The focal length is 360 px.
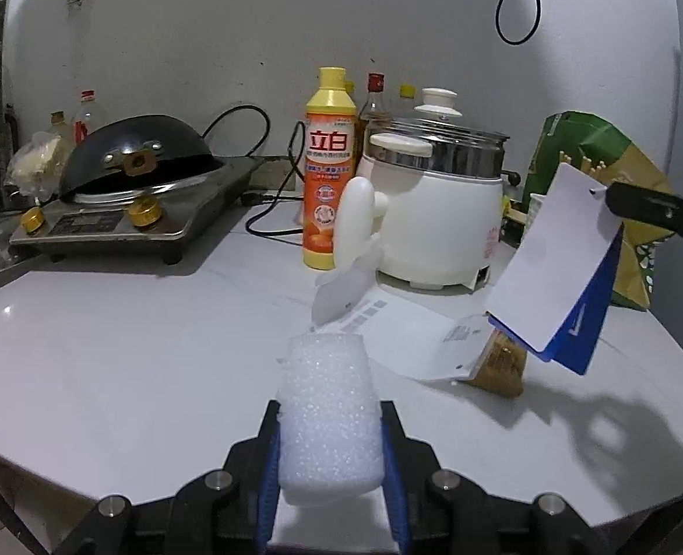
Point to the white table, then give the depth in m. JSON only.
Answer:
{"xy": [100, 365], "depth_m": 0.257}

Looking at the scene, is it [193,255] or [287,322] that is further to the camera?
[193,255]

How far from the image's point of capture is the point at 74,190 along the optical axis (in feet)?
1.470

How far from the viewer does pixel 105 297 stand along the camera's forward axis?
1.157 ft

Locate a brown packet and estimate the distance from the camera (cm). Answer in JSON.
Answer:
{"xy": [499, 368], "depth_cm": 26.6}

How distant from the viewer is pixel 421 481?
0.240 feet

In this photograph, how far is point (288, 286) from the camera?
39.3 cm

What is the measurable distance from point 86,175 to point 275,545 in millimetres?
563

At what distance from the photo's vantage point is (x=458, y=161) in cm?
33.1

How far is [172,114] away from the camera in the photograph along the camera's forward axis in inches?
27.14

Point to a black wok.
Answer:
[129,178]

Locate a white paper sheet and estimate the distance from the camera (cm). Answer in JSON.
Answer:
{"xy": [403, 336], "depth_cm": 32.5}

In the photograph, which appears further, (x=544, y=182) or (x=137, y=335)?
(x=544, y=182)

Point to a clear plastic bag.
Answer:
[345, 289]

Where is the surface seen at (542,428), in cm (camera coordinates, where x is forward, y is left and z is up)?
(23.0, -15.9, -11.3)

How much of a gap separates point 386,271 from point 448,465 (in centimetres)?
23.6

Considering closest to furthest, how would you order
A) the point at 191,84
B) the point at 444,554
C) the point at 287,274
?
the point at 444,554
the point at 287,274
the point at 191,84

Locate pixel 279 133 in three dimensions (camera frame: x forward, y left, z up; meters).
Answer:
(0.716, 0.129, 0.310)

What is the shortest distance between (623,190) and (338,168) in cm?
28.3

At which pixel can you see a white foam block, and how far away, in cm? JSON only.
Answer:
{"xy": [327, 417], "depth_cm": 10.1}

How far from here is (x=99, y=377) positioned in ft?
0.801

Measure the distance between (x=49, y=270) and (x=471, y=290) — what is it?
597mm

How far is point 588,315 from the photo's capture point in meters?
0.181
